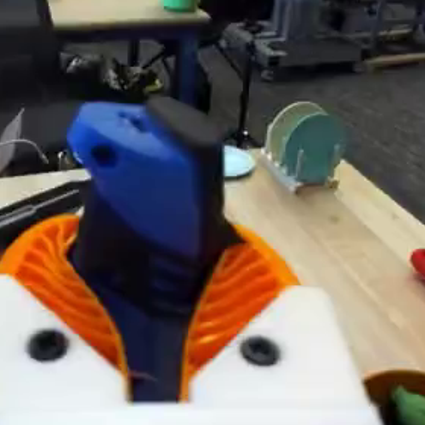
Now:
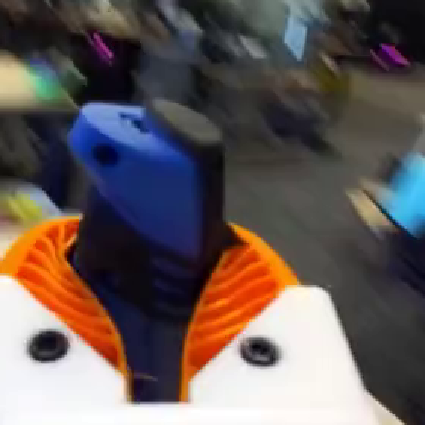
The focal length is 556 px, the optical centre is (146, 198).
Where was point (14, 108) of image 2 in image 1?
[140, 23]
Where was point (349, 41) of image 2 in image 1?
out of view
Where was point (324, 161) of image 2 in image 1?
out of view
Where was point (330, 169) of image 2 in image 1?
out of view
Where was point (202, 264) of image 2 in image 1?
on the gripper
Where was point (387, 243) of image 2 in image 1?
out of view
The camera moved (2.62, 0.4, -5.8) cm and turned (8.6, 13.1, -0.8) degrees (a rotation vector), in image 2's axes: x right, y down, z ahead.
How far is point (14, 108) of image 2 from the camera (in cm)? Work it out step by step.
Match in image 1: (140, 23)
Lens distortion: small
With the camera's turn undone = (140, 23) rotated by (-8.6, -13.1, 0.8) degrees = (14, 107)
Parallax in y = 107 − 108 = -1 px, too small to triangulate
Depth by eye ≈ 242.6 cm
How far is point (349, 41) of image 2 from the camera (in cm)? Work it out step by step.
Match in image 1: out of view, so can't triangulate
Depth by eye ≈ 545.4 cm
